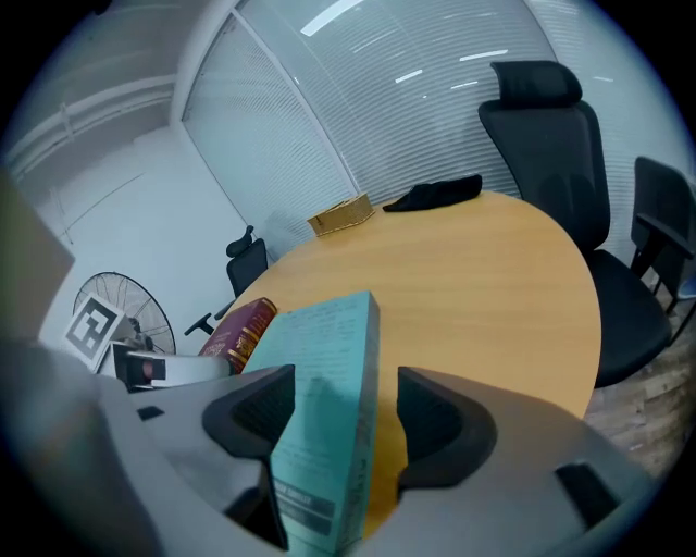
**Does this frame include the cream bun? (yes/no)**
no

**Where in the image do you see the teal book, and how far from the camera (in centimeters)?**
(325, 349), 15.5 cm

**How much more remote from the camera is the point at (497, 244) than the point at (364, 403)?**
Around 8.5 cm, I think.

